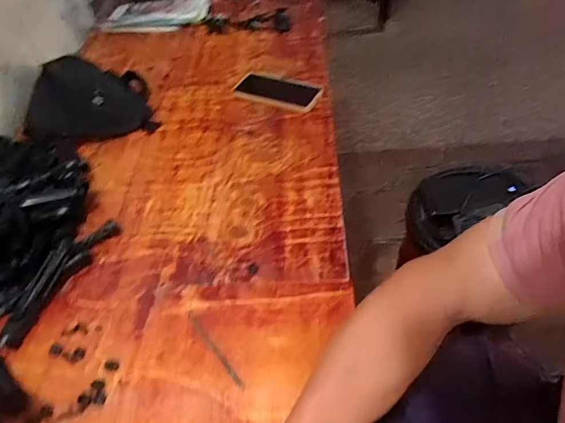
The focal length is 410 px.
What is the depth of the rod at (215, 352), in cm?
46.2
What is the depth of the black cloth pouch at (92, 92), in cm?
76.3
